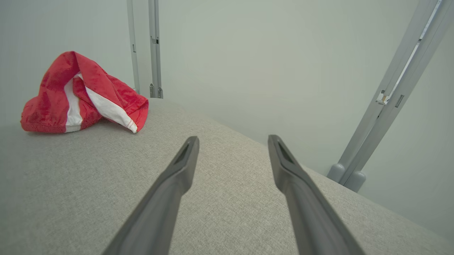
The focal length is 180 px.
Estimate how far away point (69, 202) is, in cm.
19.2
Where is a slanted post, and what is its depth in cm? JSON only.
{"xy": [390, 102], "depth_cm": 44.2}
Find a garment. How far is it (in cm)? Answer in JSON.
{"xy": [82, 95], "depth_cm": 31.1}
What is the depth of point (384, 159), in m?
0.496
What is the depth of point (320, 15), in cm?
46.8
